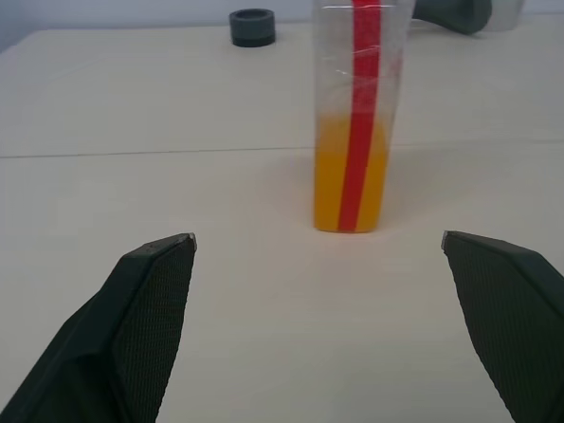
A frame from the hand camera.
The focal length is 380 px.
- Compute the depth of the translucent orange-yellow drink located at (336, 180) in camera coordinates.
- about 207 mm
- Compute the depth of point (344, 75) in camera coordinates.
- about 172 mm
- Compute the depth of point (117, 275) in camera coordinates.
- about 72 mm
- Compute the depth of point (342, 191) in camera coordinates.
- about 210 mm
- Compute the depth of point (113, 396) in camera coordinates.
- about 61 mm
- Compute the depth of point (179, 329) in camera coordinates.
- about 88 mm
